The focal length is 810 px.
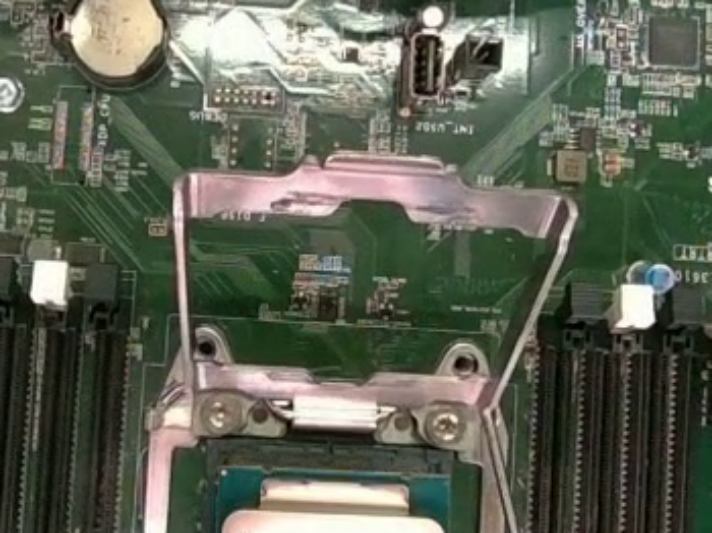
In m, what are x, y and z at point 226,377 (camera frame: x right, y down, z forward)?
(-0.027, 0.023, 0.166)

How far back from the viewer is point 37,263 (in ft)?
0.49

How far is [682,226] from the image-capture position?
184 millimetres

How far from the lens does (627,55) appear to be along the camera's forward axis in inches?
7.25

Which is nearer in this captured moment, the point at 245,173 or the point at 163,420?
the point at 245,173

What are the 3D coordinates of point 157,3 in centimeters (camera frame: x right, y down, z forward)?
(-4.2, -5.6, 16.7)

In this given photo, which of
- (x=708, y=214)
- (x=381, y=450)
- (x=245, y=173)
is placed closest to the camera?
(x=245, y=173)

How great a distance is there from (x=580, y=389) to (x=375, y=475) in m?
0.05

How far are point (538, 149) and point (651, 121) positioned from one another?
0.03 meters

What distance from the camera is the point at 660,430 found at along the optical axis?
177mm

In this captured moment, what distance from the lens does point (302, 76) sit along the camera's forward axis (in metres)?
0.17

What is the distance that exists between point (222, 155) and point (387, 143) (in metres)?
0.04

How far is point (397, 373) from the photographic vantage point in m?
0.17

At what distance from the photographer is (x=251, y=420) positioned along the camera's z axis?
0.539 feet

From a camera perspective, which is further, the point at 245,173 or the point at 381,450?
the point at 381,450

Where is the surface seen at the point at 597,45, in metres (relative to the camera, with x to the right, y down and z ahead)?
(0.053, -0.049, 0.183)

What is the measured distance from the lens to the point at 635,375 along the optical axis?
0.578 ft

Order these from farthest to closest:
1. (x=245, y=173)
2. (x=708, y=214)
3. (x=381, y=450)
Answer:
(x=708, y=214) > (x=381, y=450) > (x=245, y=173)

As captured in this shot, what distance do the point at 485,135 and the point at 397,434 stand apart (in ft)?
0.22

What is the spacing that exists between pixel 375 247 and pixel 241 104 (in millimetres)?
42

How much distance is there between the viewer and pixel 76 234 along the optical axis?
0.17 metres

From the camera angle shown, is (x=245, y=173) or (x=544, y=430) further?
(x=544, y=430)

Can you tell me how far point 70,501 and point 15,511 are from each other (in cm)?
1.1
